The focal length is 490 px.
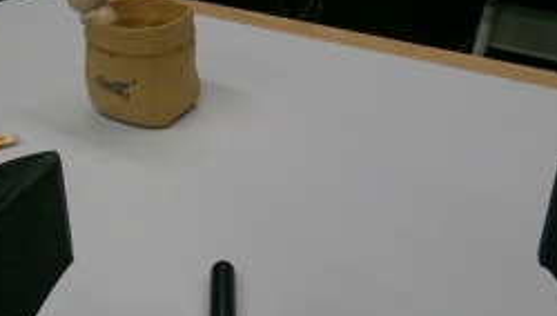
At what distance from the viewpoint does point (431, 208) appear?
0.28 meters

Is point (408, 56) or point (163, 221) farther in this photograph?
point (408, 56)

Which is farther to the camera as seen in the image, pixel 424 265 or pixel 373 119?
pixel 373 119

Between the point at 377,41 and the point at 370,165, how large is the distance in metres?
0.28

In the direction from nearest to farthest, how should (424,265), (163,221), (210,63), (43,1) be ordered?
1. (424,265)
2. (163,221)
3. (210,63)
4. (43,1)

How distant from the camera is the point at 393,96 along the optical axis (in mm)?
402

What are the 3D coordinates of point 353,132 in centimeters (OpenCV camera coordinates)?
(5.4, -1.9, 35.4)

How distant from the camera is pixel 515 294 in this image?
0.23 m

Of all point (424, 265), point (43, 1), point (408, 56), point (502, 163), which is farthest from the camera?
point (43, 1)

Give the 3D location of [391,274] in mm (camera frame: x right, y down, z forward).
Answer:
(55, 57, 242)

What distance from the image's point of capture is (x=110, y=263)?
0.24 meters

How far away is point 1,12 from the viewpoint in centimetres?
56.3

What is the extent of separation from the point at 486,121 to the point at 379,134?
88 millimetres

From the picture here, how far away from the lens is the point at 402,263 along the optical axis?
24.7 centimetres

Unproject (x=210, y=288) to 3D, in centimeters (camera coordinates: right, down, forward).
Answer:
(-3.1, 6.0, 22.2)

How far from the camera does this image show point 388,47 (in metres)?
0.54

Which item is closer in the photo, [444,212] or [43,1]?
[444,212]

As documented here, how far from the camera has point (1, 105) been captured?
0.38m

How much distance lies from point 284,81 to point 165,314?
9.94 inches

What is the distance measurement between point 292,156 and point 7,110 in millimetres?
229

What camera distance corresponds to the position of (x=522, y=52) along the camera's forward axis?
1.61 meters

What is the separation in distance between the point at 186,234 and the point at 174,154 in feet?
0.26

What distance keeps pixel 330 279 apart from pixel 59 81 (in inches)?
12.06
